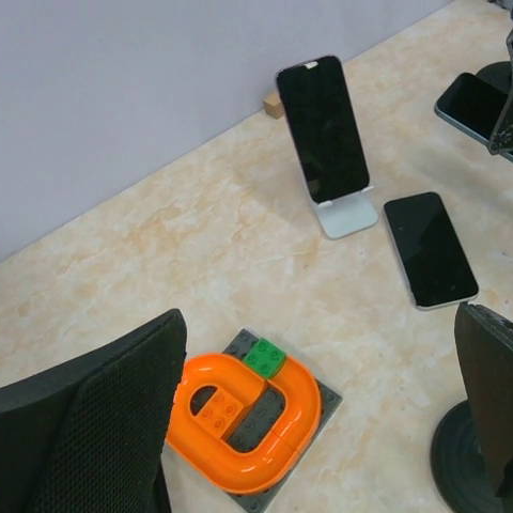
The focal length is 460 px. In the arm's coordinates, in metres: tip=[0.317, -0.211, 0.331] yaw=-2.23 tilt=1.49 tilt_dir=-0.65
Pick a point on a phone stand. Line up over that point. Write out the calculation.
Phone stand: at (345, 214)
Spot straight below the gripper: (366, 486)
Gap right in the picture ≈ -0.011 m
Gap up in the picture ≈ 0.295 m
Picture right, in the arm's axes = (cos(yaw), sin(yaw)) = (cos(-2.23), sin(-2.23)) = (-0.612, -0.790)
Picture up, in the arm's axes = (-sin(yaw), cos(yaw)) = (0.790, -0.612)
Move = gap right × picture right + gap up × picture up = -0.011 × (-0.612, -0.790) + 0.295 × (0.790, -0.612) = (0.240, -0.172) m
New position = tip + move = (0.317, -0.211) + (0.240, -0.172) = (0.557, -0.383) m
Length of the move = √(0.240² + (-0.172)²) = 0.295 m
Lined up before moving (within 0.02 m)? 0.295 ≥ 0.02, so no
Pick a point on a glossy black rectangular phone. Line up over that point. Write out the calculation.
Glossy black rectangular phone: at (470, 102)
Spot straight below the gripper: (366, 486)
Gap right in the picture ≈ 0.124 m
Gap up in the picture ≈ 0.320 m
Picture right, in the arm's axes = (cos(yaw), sin(yaw)) = (cos(-2.23), sin(-2.23)) = (-0.612, -0.790)
Picture up, in the arm's axes = (-sin(yaw), cos(yaw)) = (0.790, -0.612)
Move = gap right × picture right + gap up × picture up = 0.124 × (-0.612, -0.790) + 0.320 × (0.790, -0.612) = (0.177, -0.294) m
New position = tip + move = (0.317, -0.211) + (0.177, -0.294) = (0.494, -0.505) m
Length of the move = √(0.177² + (-0.294)²) = 0.343 m
Lined up before moving (within 0.02 m)? 0.343 ≥ 0.02, so no
